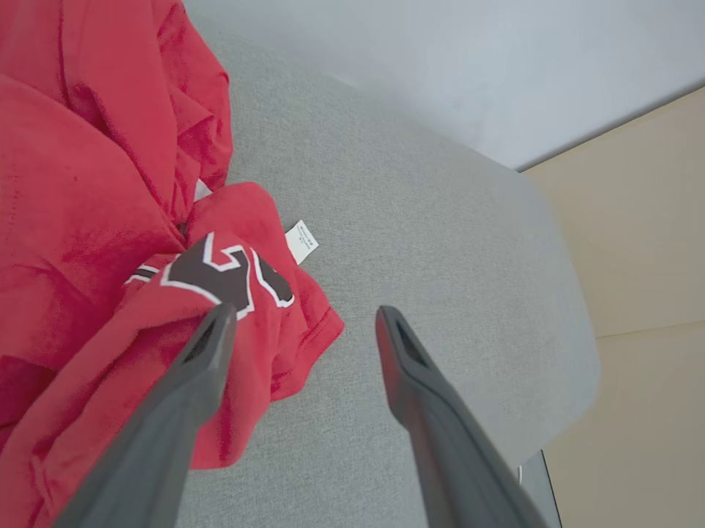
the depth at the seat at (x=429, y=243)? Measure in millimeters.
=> 385 millimeters or so.
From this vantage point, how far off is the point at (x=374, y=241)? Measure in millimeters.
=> Roughly 331 millimeters from the viewpoint.
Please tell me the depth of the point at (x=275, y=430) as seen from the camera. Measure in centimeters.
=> The depth is 22.0 centimeters.
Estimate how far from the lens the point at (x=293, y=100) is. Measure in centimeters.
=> About 31.5 centimeters.
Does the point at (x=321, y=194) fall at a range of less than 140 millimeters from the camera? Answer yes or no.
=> no
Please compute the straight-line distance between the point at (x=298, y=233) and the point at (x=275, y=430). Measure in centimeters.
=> The distance is about 14.1 centimeters.
